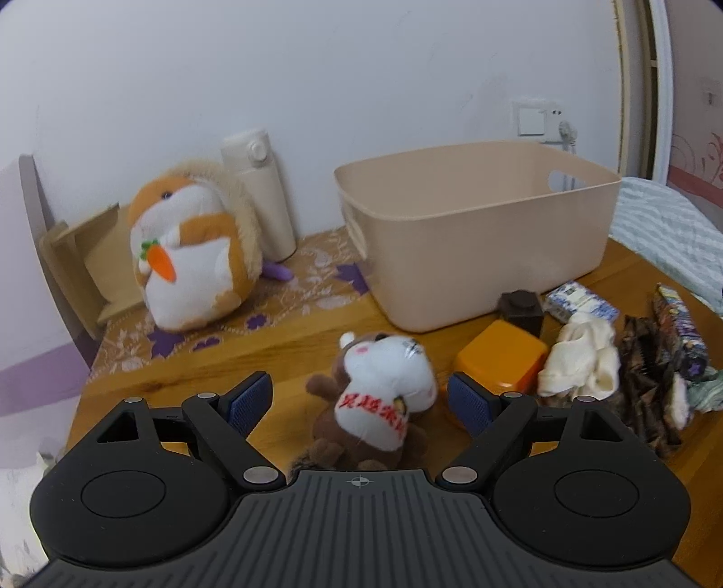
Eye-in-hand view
(1) How far does the camera sit from the small plush toy at (384, 398)? A rough figure will do.
Solution: The camera sees the small plush toy at (384, 398) at a depth of 7 in.
(2) Of the spot at (259, 248) and the container at (488, 253), is the latter farther from the camera?
Solution: no
(3) If you stretched a string from the small plush toy at (384, 398) straight to the container at (488, 253), how long would it be? A rough figure will do.
Solution: A string stretched from the small plush toy at (384, 398) to the container at (488, 253) would measure 6 in.
(4) how far the spot at (531, 200) from the spot at (316, 357)
A rough figure will do.
Solution: The spot at (316, 357) lies at a distance from the spot at (531, 200) of about 9 in.
(5) How far apart, point to point, are the spot at (319, 74) and the spot at (541, 100)? A rough figure will do.
Solution: As the crow flies, the spot at (319, 74) to the spot at (541, 100) is 16 in.
(6) Which of the spot at (319, 74) and the spot at (316, 357) is the camera farther from?
Solution: For the spot at (319, 74) versus the spot at (316, 357), the deeper object is the spot at (319, 74).
(7) what is distance of the spot at (379, 228) to the camera
A rough figure will do.
Solution: The depth of the spot at (379, 228) is 9 in.
